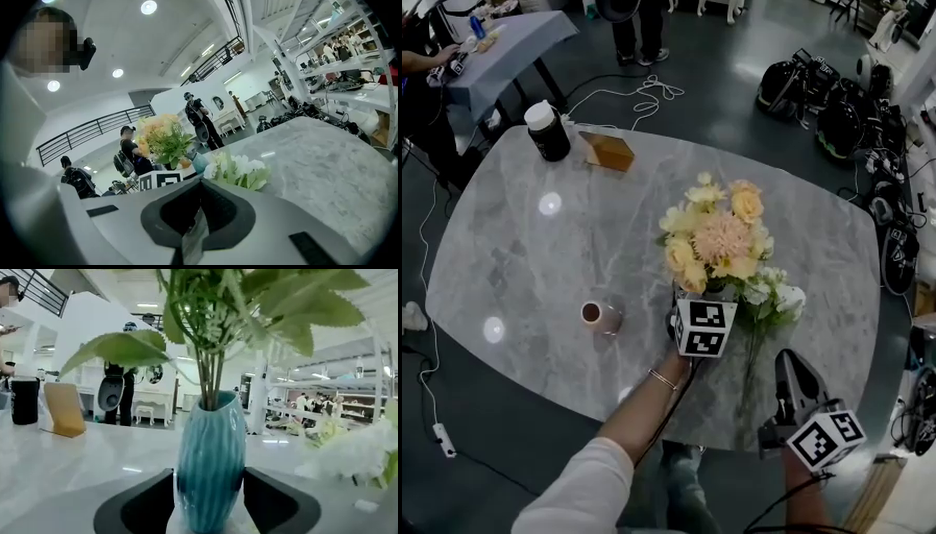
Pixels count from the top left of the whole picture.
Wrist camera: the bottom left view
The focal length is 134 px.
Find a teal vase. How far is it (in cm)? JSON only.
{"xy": [209, 447], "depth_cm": 8.4}
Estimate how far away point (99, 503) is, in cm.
9.5
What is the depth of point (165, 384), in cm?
324.2
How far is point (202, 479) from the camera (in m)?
0.082
